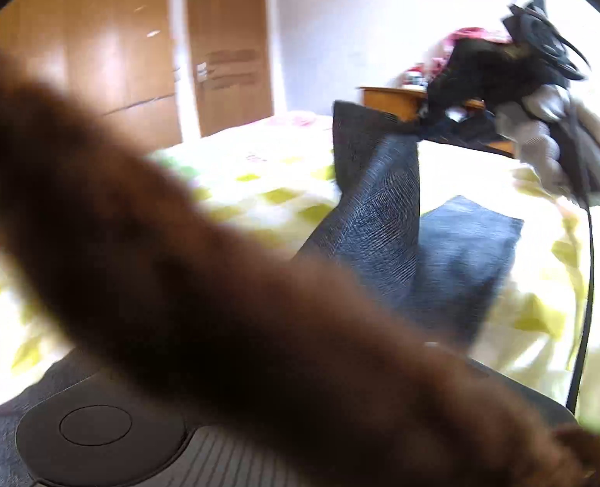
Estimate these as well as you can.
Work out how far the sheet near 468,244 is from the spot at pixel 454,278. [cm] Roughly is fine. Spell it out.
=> Eight centimetres.
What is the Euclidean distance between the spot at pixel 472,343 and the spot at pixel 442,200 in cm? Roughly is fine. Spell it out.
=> Thirty-one centimetres.
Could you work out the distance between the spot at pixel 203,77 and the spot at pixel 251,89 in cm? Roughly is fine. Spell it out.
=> Fifty-five centimetres.
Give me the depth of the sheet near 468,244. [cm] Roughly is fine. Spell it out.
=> Thirty-three centimetres.
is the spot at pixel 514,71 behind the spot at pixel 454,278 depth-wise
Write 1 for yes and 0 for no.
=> 0
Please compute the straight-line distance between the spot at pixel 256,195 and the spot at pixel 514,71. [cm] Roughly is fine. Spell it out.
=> Forty-two centimetres.
